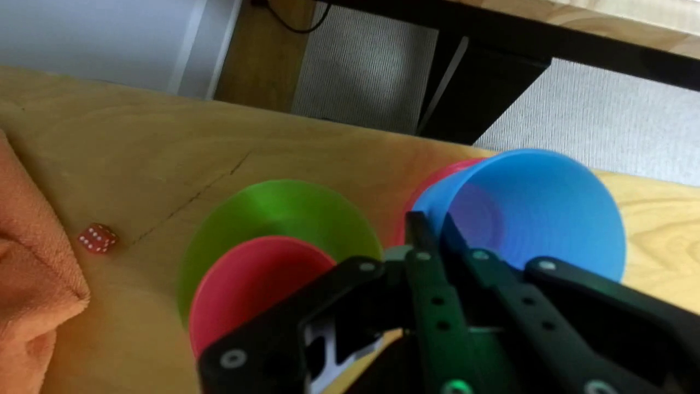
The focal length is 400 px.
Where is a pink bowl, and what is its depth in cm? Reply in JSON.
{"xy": [273, 264], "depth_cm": 20.1}
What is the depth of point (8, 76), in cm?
30.1
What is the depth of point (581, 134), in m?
1.099
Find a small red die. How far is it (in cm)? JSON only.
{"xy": [98, 238], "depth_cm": 26.4}
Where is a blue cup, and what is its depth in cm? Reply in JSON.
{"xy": [531, 207], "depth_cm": 19.9}
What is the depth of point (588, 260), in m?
0.176
